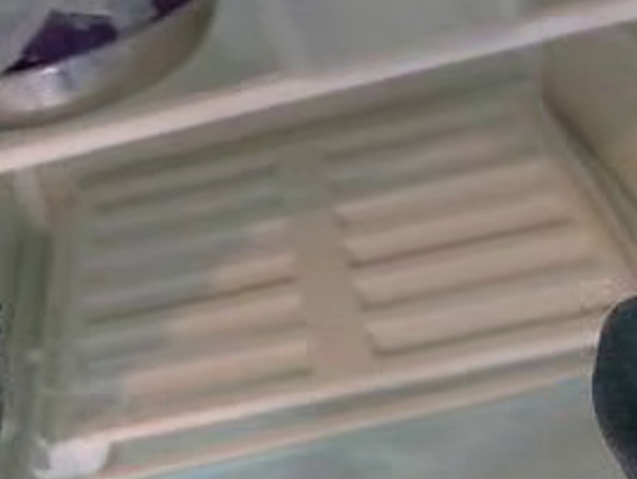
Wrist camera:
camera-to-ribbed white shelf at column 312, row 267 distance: 527 millimetres
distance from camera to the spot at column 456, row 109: 640 millimetres
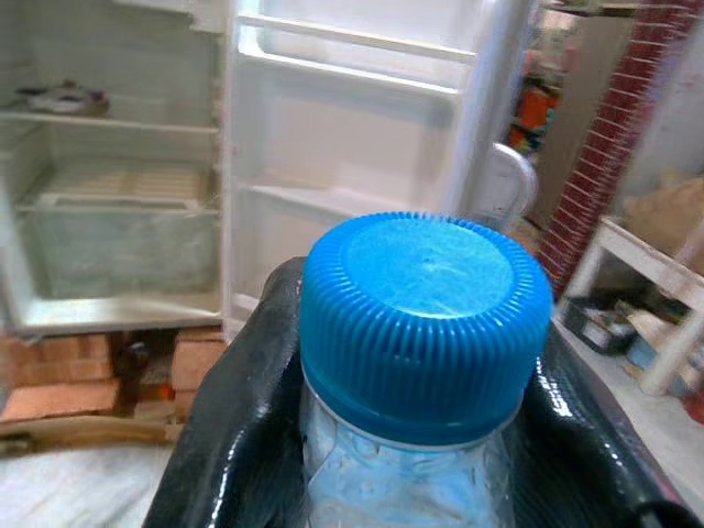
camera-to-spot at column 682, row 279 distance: 1263 millimetres
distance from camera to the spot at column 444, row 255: 65 millimetres
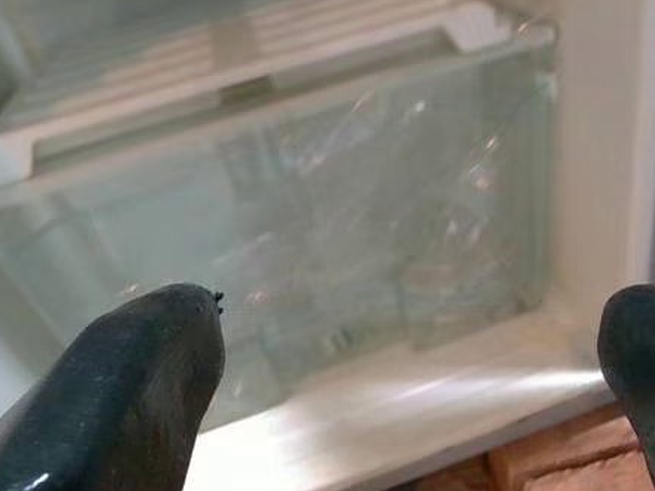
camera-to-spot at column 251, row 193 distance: 372 millimetres
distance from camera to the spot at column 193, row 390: 88 millimetres
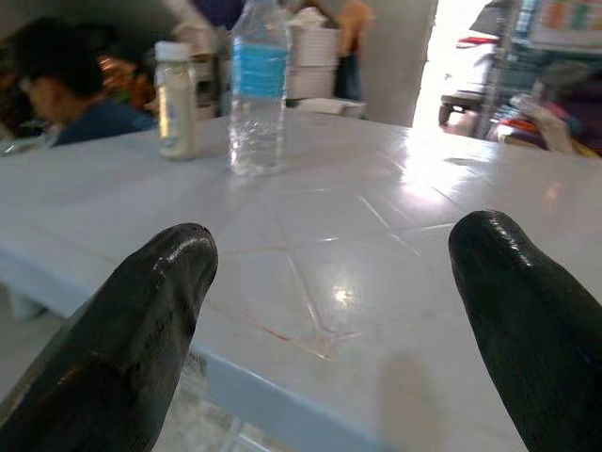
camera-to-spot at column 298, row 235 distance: 325 millimetres
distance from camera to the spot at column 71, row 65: 871 millimetres
